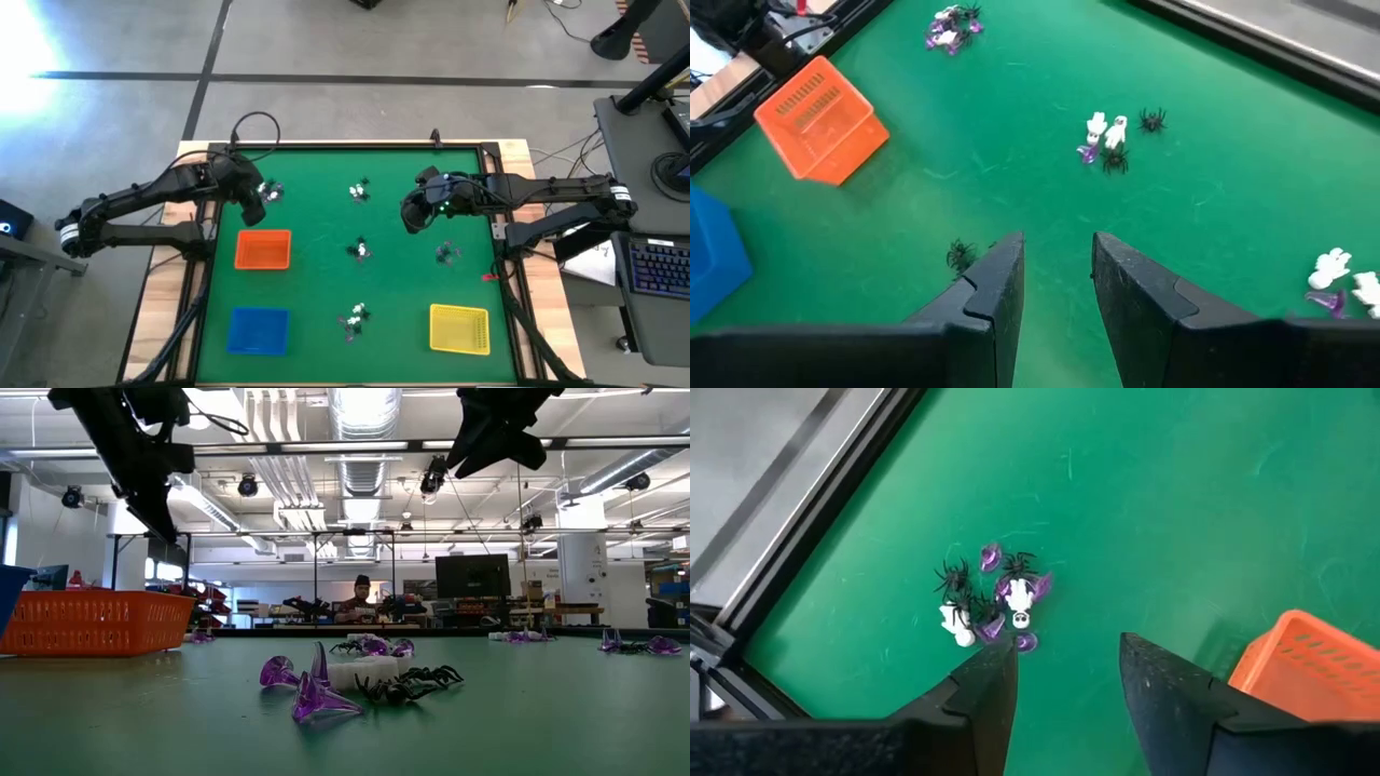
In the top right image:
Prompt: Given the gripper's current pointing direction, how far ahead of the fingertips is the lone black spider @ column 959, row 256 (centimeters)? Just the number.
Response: 21.4

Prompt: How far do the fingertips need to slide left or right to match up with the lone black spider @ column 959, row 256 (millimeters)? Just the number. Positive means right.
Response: -83

